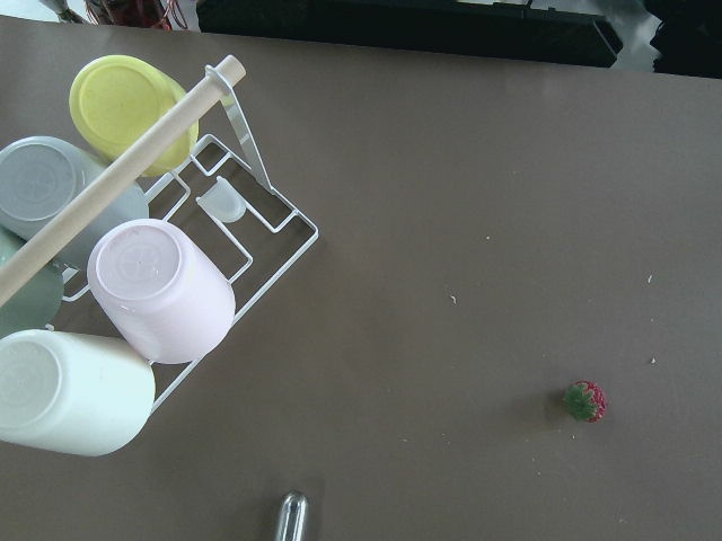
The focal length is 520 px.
Edge to edge, how wide is the strawberry? Use a full sentence. The real width of the strawberry is roughly 0.033 m.
